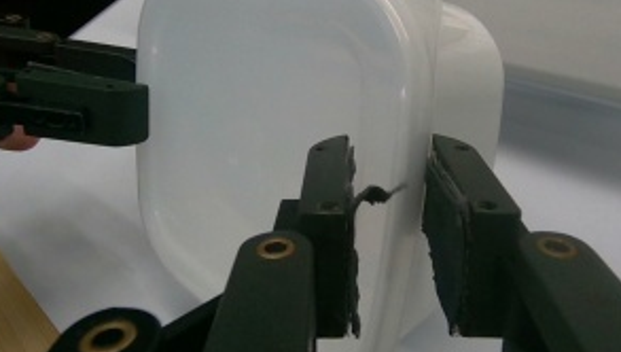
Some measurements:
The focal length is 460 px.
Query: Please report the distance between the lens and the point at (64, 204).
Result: 31.3 centimeters
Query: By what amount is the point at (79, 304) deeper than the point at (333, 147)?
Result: 15.8 centimeters
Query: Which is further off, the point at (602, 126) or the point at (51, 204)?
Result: The point at (51, 204)
